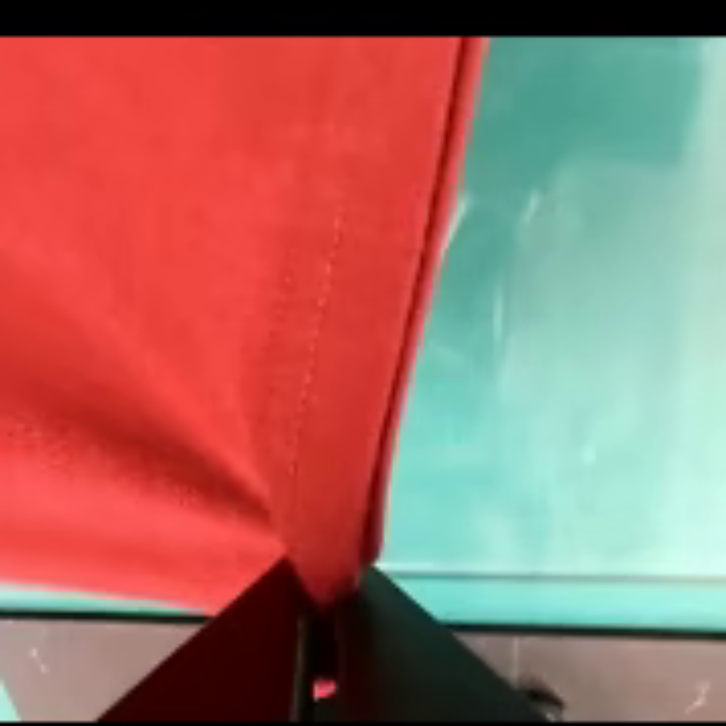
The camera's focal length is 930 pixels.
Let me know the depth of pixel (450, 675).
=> Around 11.5 centimeters.
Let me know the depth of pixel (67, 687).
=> Around 36.2 centimeters.
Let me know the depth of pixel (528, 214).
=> Around 24.7 centimeters.
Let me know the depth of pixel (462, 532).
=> Around 30.5 centimeters.
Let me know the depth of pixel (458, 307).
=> Around 26.3 centimeters.
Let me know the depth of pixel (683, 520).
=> Around 29.6 centimeters.
